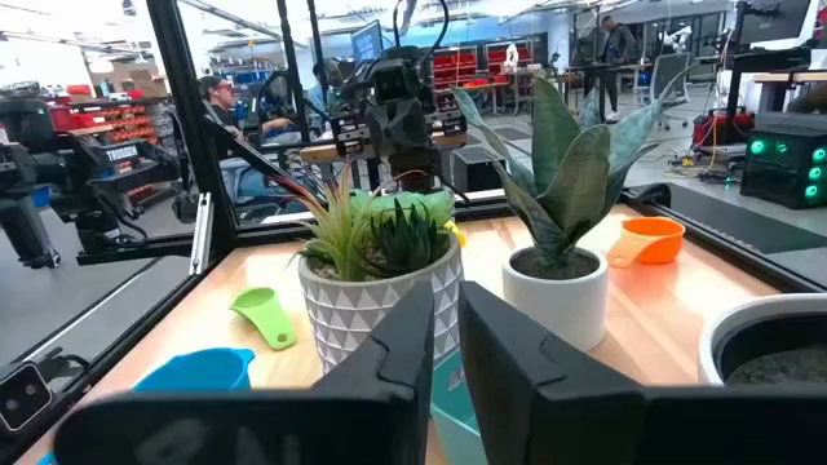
forward reach from the gripper tips to the teal basket seen at [449, 380]	13.3 cm
the patterned pot seen at [349, 305] depth value	28.5 cm
wrist image vertical delta from the gripper axis to the patterned pot seen at [349, 305]	Down: 9.1 cm
the patterned pot seen at [349, 305] left/right of gripper	Left
the teal basket seen at [449, 380] vertical misalignment, end effector frame	Down: 13.6 cm
